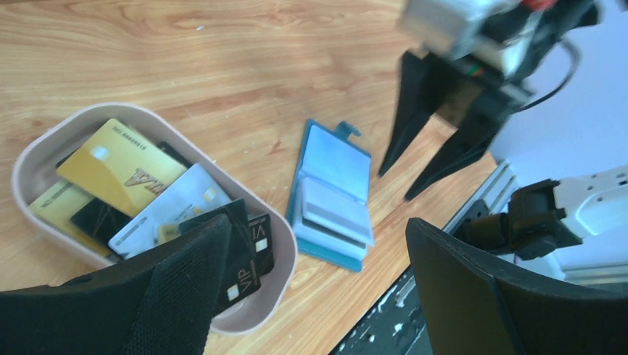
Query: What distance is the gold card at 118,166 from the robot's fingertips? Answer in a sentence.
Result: From the end effector fingertips to the gold card at 118,166 it is 162mm.
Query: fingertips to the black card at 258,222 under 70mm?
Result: no
